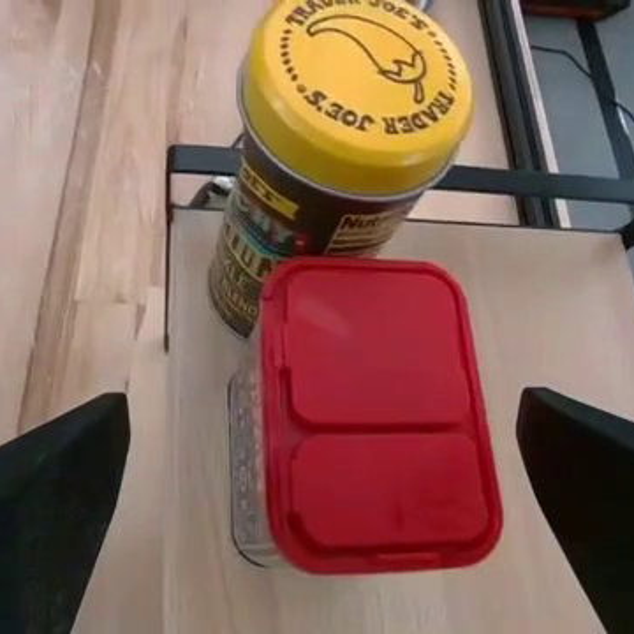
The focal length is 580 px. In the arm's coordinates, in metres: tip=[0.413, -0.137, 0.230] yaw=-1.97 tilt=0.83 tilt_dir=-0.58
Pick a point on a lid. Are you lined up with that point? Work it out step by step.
Lid: at (381, 478)
Going straight down, the gripper lands at: (324, 423)
Error right in the picture: about 0.011 m
Error up in the picture: about -0.011 m
Picture right, in the arm's axes = (cos(yaw), sin(yaw)) = (cos(-1.97), sin(-1.97)) = (-0.389, -0.921)
Picture up, in the arm's axes = (-sin(yaw), cos(yaw)) = (0.921, -0.389)
Move = error right * picture right + error up * picture up = 0.011 * (-0.389, -0.921) + (-0.011) * (0.921, -0.389) = (-0.014, -0.006) m
Target = tip + move = (0.413, -0.137) + (-0.014, -0.006) = (0.399, -0.143) m
Length of the move = sqrt((-0.014)^2 + (-0.006)^2) = 0.015 m
Lined up (within 0.02 m)? 0.015 < 0.02, so yes
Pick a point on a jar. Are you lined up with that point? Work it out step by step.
Jar: at (354, 78)
Going straight down, the gripper lands at: (324, 423)
Error right in the picture: about -0.001 m
Error up in the picture: about 0.061 m
Picture right, in the arm's axes = (cos(yaw), sin(yaw)) = (cos(-1.97), sin(-1.97)) = (-0.389, -0.921)
Picture up, in the arm's axes = (-sin(yaw), cos(yaw)) = (0.921, -0.389)
Move = error right * picture right + error up * picture up = -0.001 * (-0.389, -0.921) + 0.061 * (0.921, -0.389) = (0.057, -0.023) m
Target = tip + move = (0.413, -0.137) + (0.057, -0.023) = (0.470, -0.160) m
Length of the move = sqrt(0.057^2 + (-0.023)^2) = 0.061 m
Lined up (within 0.02 m)? 0.061 >= 0.02, so no
